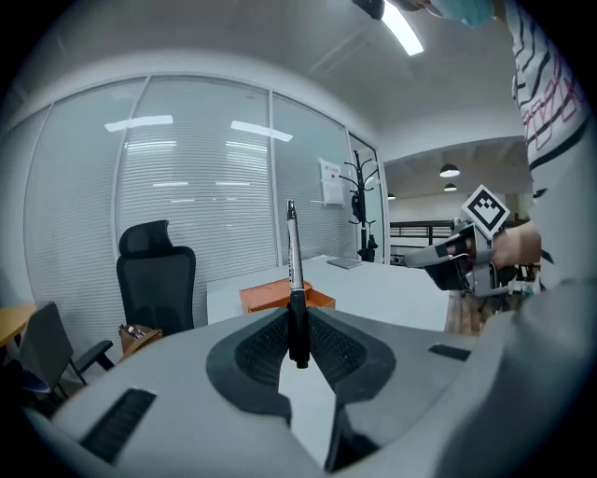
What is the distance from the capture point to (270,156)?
40.47 inches

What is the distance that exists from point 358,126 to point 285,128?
146.6 cm

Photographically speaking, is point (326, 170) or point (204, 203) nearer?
point (204, 203)

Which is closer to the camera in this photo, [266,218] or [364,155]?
[266,218]

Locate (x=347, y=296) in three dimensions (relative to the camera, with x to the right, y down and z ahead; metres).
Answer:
(0.207, 0.240, 0.542)

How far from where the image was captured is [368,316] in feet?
1.282

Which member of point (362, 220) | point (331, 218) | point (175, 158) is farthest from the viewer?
point (331, 218)

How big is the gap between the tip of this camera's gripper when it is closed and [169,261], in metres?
0.753

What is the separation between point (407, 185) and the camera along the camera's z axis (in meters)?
2.857

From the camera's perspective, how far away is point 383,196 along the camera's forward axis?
7.407 feet

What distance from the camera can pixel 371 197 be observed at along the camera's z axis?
82.50 inches

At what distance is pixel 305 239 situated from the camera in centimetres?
125.7

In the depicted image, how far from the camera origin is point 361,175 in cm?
126.1

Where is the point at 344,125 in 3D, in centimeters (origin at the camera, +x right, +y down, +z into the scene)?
(63.4, -151.7, 153.9)

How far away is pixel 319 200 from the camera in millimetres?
1339

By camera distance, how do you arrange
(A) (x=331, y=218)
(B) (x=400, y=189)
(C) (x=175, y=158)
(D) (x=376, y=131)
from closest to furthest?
(C) (x=175, y=158), (A) (x=331, y=218), (D) (x=376, y=131), (B) (x=400, y=189)

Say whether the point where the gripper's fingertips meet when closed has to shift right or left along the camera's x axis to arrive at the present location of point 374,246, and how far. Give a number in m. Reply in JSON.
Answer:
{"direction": "right", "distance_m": 0.726}

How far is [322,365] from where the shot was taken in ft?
0.265

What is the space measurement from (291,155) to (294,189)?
32.4cm

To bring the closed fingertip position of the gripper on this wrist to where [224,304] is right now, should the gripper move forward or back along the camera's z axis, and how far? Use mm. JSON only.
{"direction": "forward", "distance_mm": 420}

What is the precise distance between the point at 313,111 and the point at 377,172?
5.167ft

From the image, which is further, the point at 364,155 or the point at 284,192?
the point at 364,155

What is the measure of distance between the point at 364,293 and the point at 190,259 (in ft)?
2.613

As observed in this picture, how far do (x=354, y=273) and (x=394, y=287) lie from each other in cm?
27.0

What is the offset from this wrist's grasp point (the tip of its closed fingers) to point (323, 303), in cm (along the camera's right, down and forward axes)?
(8.3, 17.6, 35.4)

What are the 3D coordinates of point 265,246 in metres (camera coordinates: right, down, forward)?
(-0.238, 0.062, 1.033)
